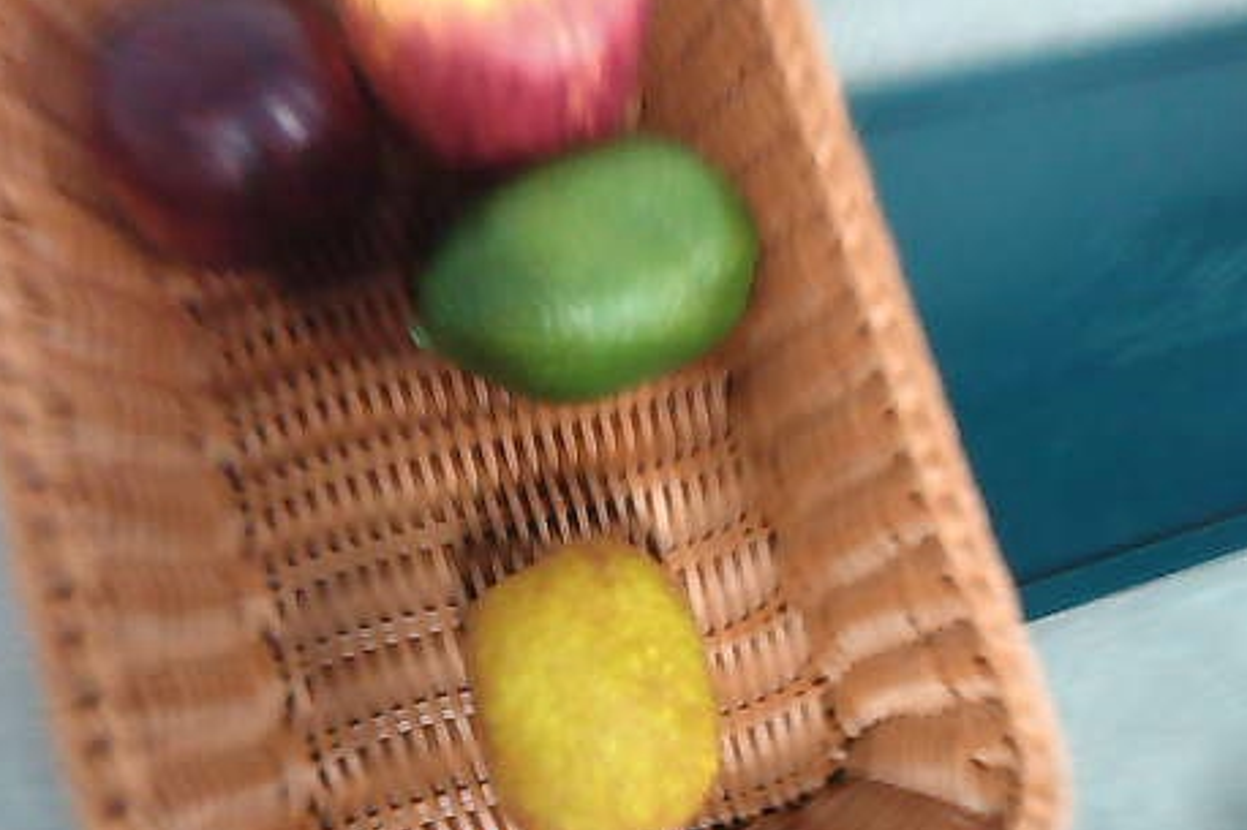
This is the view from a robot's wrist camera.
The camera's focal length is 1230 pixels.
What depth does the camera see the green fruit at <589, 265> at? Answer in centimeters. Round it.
It's about 28 cm away.

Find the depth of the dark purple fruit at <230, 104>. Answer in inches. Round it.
Depth: 10 in.

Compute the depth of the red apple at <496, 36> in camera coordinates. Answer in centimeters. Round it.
It's roughly 27 cm from the lens.

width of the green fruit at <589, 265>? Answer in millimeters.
Roughly 54 mm.

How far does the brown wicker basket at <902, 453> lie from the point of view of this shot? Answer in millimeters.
Close to 284 mm.

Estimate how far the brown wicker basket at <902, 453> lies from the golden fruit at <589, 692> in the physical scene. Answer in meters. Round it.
About 0.09 m.

